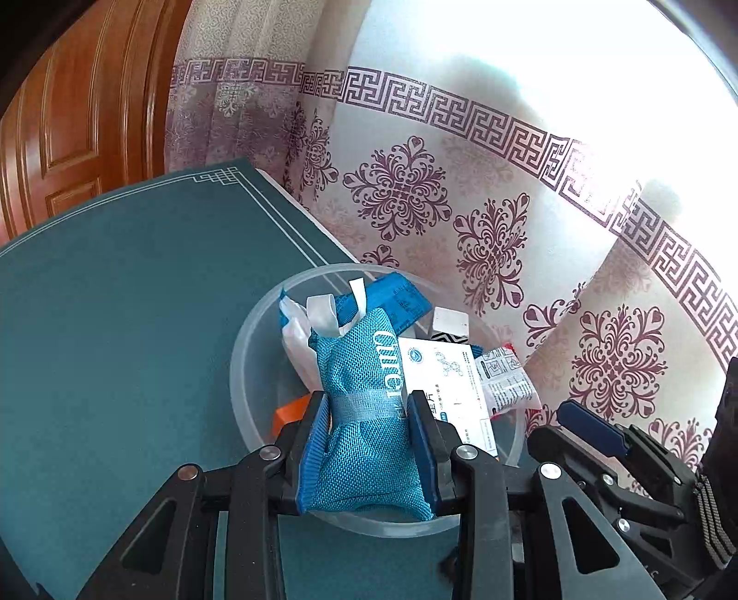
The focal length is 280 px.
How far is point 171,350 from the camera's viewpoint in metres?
0.182

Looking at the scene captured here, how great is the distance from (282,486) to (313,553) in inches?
4.32

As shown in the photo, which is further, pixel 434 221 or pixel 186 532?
pixel 434 221

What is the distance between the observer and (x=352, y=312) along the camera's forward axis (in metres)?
0.141

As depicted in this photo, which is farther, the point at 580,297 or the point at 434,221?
the point at 434,221

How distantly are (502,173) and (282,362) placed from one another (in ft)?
0.898

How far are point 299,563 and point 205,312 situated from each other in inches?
8.09

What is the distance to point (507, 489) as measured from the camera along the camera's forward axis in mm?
63

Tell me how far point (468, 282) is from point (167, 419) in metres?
0.318

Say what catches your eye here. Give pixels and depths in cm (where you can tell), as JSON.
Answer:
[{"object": "clear plastic bowl", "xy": [252, 365]}, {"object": "blue woven pouch", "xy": [369, 402], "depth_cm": 10.8}, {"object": "patterned curtain", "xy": [508, 222], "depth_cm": 24.7}, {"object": "orange block", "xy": [288, 411], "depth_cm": 14.8}, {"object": "teal table", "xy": [116, 300]}]

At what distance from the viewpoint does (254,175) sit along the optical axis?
1.331 ft

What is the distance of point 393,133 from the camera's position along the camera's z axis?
0.271 meters

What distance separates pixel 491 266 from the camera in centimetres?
27.1

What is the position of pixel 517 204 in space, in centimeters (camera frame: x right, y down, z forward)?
(14.2, -11.7, 23.2)

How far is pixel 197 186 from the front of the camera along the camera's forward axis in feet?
1.119

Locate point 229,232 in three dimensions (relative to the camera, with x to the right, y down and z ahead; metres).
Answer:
(-0.166, -0.108, 0.292)

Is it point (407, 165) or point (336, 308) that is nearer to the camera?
point (336, 308)

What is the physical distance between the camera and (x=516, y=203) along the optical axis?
23.3 centimetres
